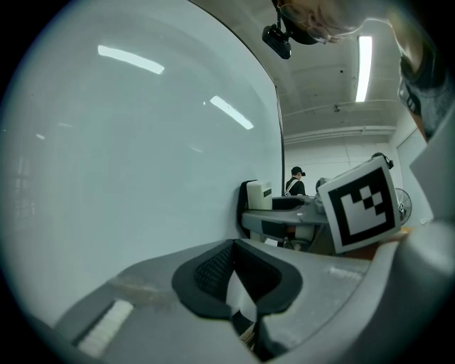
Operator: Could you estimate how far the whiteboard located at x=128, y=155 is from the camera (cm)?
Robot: From the viewpoint of this photo, the whiteboard located at x=128, y=155 is 7.7 centimetres away.
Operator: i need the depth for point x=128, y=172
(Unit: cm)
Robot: The scene depth at point x=128, y=172 is 7.8 centimetres.
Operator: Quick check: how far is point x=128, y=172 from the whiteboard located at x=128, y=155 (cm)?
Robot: As the crow flies, point x=128, y=172 to the whiteboard located at x=128, y=155 is 1.5 centimetres.
